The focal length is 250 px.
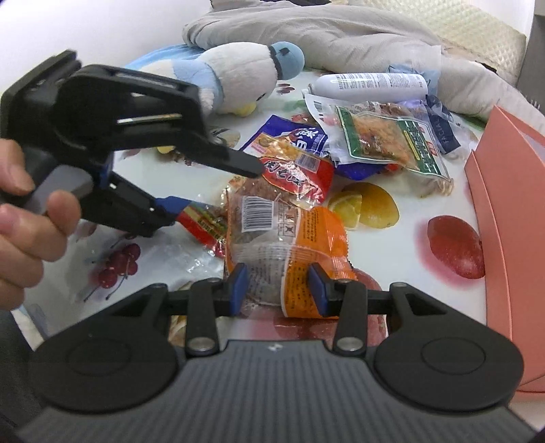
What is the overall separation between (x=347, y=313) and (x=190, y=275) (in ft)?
0.444

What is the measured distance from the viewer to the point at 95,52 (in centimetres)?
84.0

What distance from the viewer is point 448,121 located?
1.007 ft

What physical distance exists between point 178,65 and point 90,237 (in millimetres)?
220

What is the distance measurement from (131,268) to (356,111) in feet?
0.959

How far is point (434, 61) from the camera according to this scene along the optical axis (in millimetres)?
402

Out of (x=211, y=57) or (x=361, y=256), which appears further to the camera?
(x=211, y=57)

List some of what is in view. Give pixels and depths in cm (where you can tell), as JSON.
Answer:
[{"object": "fruit-print tablecloth", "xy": [443, 191], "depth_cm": 27.0}, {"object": "green-labelled clear packet", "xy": [392, 140]}, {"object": "blue packet", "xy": [290, 136]}, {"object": "white spray bottle", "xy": [371, 87], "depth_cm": 35.9}, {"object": "grey cloth", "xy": [341, 34], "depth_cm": 51.8}, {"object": "plush bird", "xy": [238, 78], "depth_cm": 29.0}]

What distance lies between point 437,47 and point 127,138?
1.984ft

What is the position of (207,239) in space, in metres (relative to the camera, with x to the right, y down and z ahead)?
(-0.053, 0.022, 0.190)

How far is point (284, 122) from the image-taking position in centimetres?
33.2

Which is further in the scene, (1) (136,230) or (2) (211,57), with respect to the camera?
(2) (211,57)

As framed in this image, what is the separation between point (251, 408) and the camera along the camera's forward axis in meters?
0.037

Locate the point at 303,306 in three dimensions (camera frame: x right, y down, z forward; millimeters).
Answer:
(15, 54, 136)

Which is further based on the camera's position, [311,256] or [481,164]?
[481,164]

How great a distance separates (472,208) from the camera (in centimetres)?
25.3

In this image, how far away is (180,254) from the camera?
0.188 meters

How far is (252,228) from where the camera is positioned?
154mm
